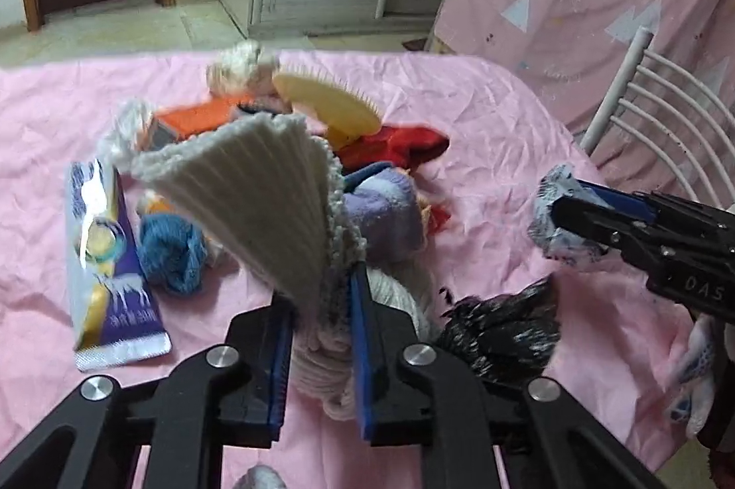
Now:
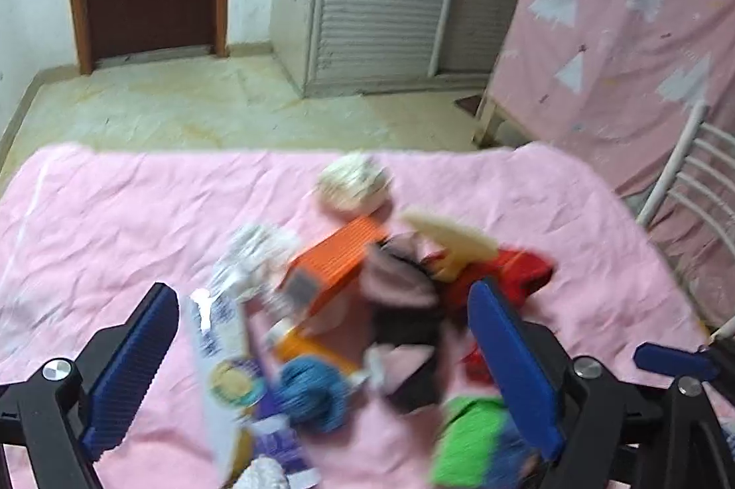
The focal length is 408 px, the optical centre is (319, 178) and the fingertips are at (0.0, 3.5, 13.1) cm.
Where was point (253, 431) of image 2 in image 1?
[107, 288]
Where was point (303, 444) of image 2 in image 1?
[161, 309]
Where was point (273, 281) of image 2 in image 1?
[145, 149]
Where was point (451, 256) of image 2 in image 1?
[329, 126]
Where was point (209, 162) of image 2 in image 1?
[112, 65]
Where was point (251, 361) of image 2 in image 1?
[116, 225]
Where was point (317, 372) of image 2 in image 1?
[168, 223]
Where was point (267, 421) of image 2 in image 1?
[122, 279]
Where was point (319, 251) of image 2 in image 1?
[181, 113]
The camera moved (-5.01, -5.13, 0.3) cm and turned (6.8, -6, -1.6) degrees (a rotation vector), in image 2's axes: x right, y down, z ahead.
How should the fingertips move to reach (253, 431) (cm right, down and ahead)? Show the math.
In image 1: (107, 288)
Lens distortion: too large to triangulate
Depth by eye ~ 16.3 cm
Right of the camera ~ -3.1 cm
Down from the camera ~ 11.9 cm
Offset = (right, down, depth) - fingertips = (-3.1, 11.9, 16.3) - (0.0, 3.5, 13.1) = (-3.1, 8.4, 3.2) cm
Would the fingertips close on that exact spot? no
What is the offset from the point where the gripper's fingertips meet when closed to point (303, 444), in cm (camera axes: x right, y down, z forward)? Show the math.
In image 1: (161, 309)
Lens distortion: too large to triangulate
Depth by eye ~ 17.1 cm
Right of the camera ~ -0.8 cm
Down from the camera ~ 13.2 cm
Offset = (right, down, depth) - fingertips = (-0.8, 13.2, 17.1) - (0.0, 3.5, 13.1) = (-0.8, 9.7, 4.0) cm
Would the fingertips close on that exact spot? no
